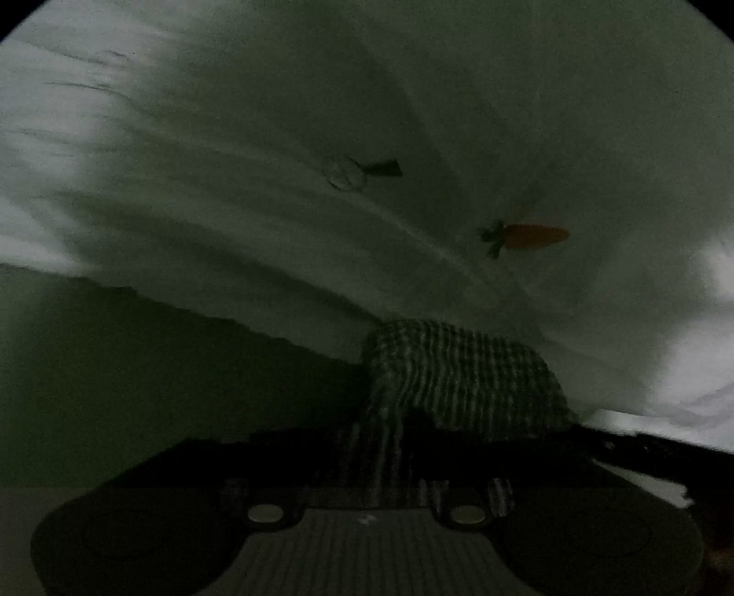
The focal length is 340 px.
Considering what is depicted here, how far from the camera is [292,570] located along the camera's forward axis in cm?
4.5

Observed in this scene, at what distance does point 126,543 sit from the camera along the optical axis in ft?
0.133

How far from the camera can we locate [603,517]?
0.049 m

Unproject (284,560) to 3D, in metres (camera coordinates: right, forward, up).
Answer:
(-0.014, 0.046, -0.040)

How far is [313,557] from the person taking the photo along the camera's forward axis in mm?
48

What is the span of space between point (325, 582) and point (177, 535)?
0.028m

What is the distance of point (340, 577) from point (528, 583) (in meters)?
0.030

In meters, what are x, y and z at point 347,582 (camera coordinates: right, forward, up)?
(-0.003, 0.043, -0.041)

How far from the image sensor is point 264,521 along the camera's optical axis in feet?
0.180

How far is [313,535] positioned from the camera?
53 millimetres

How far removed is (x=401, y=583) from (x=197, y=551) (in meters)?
0.035

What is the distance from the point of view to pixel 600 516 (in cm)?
4.9

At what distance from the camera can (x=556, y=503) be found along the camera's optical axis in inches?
2.23

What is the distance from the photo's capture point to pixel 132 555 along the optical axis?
3.8 cm

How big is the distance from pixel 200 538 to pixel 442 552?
1.70 inches

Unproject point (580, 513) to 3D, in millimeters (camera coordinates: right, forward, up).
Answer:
(43, 52, -38)
